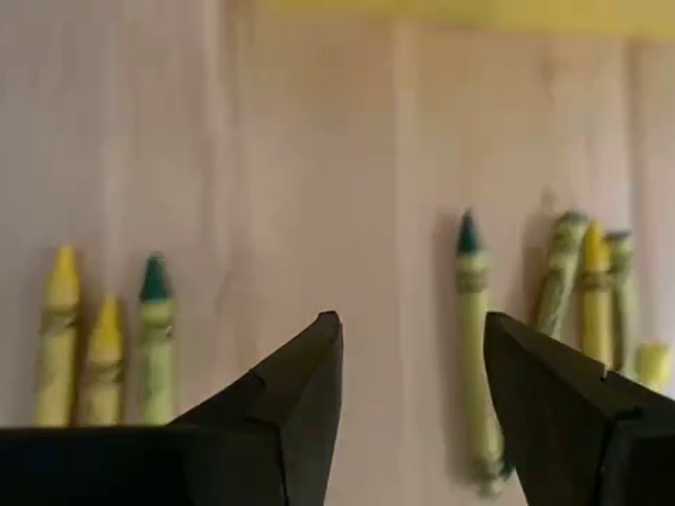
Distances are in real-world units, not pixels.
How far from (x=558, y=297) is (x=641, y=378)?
41mm

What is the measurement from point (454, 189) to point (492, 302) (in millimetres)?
41

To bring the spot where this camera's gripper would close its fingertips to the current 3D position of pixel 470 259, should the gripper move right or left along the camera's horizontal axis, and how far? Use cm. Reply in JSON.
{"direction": "right", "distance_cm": 2.5}

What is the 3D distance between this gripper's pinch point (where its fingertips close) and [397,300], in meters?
0.042

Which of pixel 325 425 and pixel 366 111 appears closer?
pixel 325 425

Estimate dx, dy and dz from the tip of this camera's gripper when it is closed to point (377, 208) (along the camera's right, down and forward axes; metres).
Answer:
(-0.007, -0.033, 0.042)

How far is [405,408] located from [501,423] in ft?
0.192

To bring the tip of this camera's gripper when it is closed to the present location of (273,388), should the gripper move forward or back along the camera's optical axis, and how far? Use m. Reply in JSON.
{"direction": "back", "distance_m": 0.040}

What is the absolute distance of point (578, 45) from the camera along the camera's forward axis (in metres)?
0.159

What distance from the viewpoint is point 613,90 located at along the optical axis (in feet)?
0.523

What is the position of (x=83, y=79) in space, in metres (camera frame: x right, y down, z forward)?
(-0.077, -0.053, 0.144)

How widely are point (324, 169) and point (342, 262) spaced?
0.101 ft

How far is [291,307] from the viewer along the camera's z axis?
14.6cm

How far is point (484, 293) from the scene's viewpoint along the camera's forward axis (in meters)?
0.151

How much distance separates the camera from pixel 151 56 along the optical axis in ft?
0.480

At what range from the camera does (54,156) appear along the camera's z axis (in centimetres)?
14.2

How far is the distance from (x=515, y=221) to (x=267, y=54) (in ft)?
0.328

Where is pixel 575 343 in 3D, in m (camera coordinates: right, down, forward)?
(0.084, 0.032, 0.153)

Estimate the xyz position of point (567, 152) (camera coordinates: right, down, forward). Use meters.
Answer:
(0.083, -0.036, 0.157)

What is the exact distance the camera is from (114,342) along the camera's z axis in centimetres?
13.9

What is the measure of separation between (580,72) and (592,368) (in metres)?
0.131

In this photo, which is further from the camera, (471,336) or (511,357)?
(471,336)

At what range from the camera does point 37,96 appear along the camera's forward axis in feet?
0.469

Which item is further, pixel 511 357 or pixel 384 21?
pixel 384 21

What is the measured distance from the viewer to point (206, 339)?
144mm
